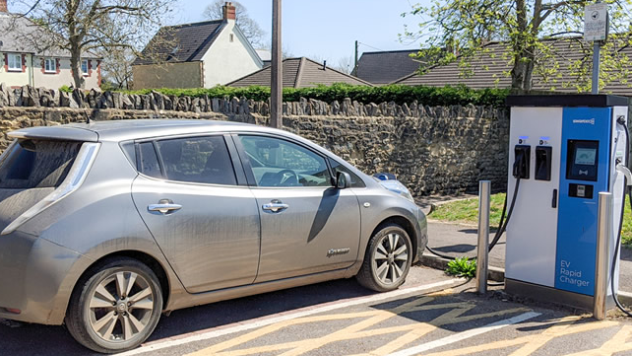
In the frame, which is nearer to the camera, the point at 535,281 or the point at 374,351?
the point at 374,351

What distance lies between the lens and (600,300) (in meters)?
6.06

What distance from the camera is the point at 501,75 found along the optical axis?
78.6 feet

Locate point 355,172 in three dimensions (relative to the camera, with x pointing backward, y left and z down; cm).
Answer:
(-679, -40, -6)

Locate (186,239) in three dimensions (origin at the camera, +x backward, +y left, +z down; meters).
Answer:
(-5.33, 1.03, 0.49)

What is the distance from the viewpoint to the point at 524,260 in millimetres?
6734

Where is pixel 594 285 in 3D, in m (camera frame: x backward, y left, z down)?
(-6.19, -2.53, 0.98)

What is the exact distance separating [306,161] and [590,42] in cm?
1457

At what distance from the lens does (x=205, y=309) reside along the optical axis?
6304 mm

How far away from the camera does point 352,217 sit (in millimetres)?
6508

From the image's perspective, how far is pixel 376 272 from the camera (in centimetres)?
683

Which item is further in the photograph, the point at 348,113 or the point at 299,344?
the point at 348,113

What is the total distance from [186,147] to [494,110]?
1309 centimetres

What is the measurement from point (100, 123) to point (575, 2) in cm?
1507

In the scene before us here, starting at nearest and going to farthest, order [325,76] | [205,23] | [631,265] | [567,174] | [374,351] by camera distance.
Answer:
[374,351], [567,174], [631,265], [325,76], [205,23]

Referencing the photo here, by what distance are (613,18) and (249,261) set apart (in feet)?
50.3

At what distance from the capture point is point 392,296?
22.4 feet

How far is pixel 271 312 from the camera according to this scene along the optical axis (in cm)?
623

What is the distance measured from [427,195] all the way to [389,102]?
2.64 m

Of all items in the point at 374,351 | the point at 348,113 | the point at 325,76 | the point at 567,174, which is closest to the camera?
the point at 374,351

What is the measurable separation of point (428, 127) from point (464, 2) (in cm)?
396

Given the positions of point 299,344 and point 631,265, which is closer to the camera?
point 299,344

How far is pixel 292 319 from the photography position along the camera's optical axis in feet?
19.7
